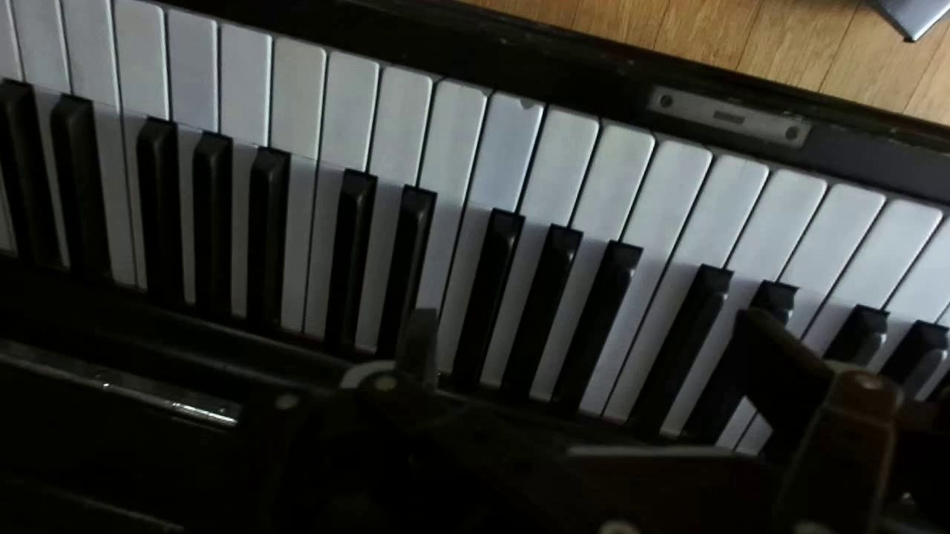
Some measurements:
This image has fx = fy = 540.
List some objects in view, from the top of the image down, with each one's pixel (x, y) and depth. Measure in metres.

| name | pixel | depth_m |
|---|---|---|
| gray metal object | [790, 131] | 0.232 |
| gray metal object | [205, 407] | 0.248 |

